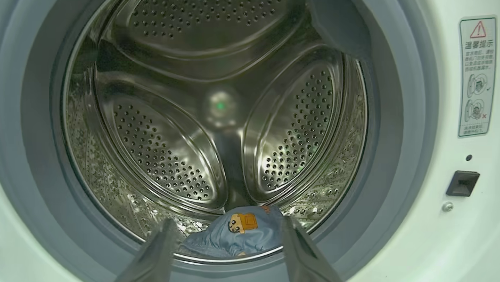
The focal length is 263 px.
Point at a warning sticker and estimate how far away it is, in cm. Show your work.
Pixel: (477, 75)
Edges: (477, 134), (477, 18)
Size in the image = 134 - 18 = 116 px
Real size ≈ 8.1 cm
Depth = focal length * real size / size in the image = 263 * 8.1 / 116 = 18.4 cm
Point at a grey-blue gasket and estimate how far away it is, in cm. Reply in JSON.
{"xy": [396, 153], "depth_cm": 20.0}
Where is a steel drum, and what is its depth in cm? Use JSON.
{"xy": [215, 99], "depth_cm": 48.9}
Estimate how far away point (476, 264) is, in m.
0.23
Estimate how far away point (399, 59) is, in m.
0.17
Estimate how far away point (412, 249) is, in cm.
23.5
